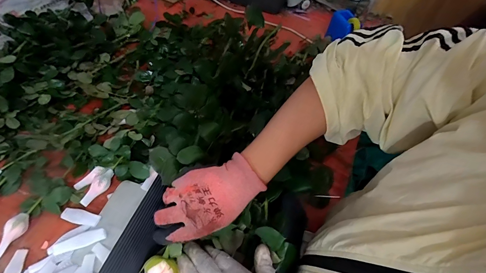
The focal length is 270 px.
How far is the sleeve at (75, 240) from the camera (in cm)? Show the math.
Edges: (51, 252), (105, 231)
Actual size: about 10.7 cm
Size in pixels = sqrt((105 - 51)^2 + (252 - 231)^2) = 58 px
Distance = focal length * actual size / size in pixels = 270 * 10.7 / 58 = 49.8 cm
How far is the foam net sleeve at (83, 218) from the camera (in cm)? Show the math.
Edges: (62, 212), (99, 221)
Actual size: about 7.5 cm
Size in pixels = sqrt((99 - 62)^2 + (221 - 212)^2) = 38 px
Distance = focal length * actual size / size in pixels = 270 * 7.5 / 38 = 53.3 cm
